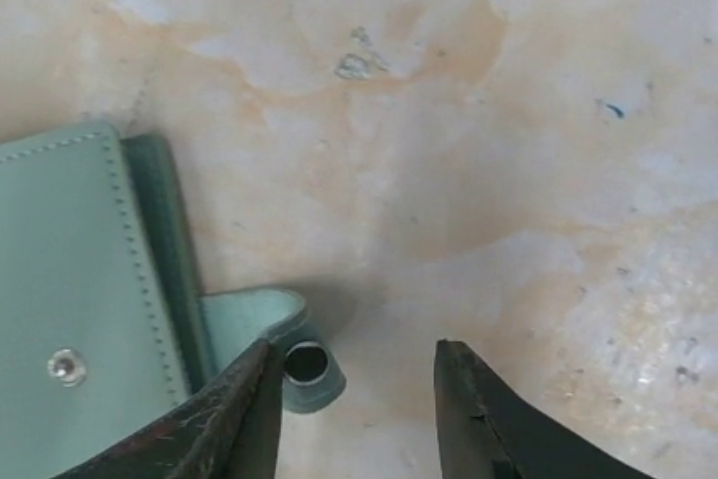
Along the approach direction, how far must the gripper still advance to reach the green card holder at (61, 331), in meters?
0.012m
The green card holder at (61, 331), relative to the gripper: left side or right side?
left
